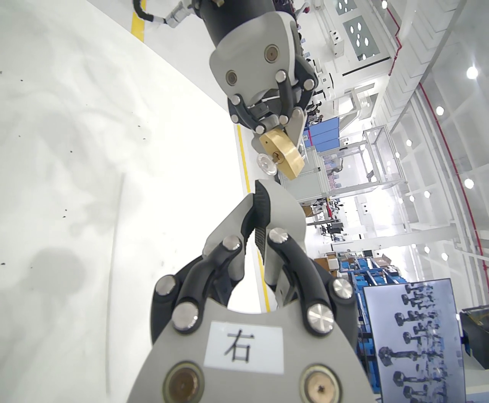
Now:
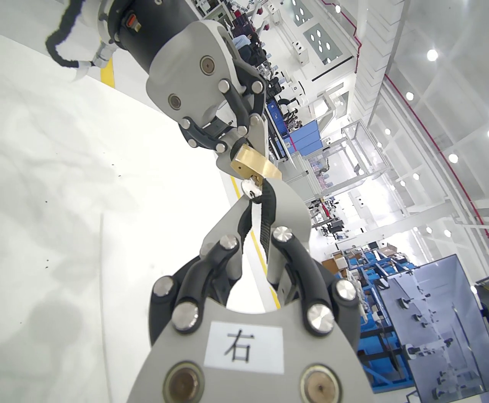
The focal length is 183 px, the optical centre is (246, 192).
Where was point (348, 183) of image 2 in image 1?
[357, 188]
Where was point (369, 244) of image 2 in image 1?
[364, 251]
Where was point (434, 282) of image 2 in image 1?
[422, 301]
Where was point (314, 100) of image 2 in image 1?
[341, 96]
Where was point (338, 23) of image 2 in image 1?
[382, 20]
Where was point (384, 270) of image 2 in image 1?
[374, 279]
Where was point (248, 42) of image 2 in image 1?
hidden
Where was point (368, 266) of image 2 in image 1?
[359, 272]
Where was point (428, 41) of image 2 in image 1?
[471, 57]
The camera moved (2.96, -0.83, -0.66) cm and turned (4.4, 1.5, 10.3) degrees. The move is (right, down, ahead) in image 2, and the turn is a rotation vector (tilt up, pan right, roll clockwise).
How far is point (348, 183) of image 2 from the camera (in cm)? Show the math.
Same point in image 1: (357, 188)
Lens distortion: small
Corrected for the turn = (357, 188) rotated by (-4.4, -1.5, -10.3) degrees = (349, 183)
Disparity in x = 349 - 348 = 1 px, too small to triangulate
Estimated depth ~ 309.6 cm
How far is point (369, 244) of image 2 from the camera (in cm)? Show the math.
Same point in image 1: (364, 251)
Lens distortion: small
Corrected for the turn = (364, 251) rotated by (-4.4, -1.5, -10.3) degrees = (370, 244)
Disparity in x = 370 - 369 = 1 px, too small to triangulate
Estimated depth ~ 580.0 cm
